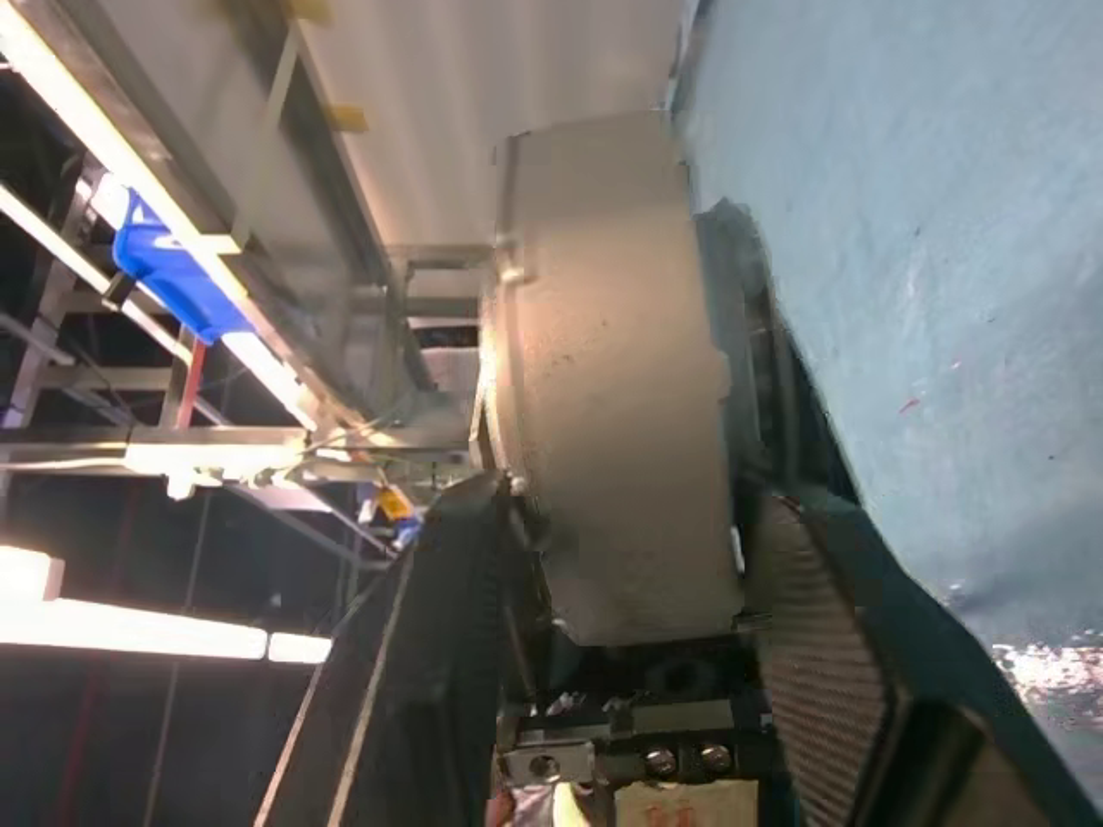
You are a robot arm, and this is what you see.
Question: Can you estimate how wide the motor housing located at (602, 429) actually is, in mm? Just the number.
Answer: 31

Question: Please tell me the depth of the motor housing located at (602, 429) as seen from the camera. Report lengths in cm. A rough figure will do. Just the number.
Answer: 9

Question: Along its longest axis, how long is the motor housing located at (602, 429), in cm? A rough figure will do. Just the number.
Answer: 8

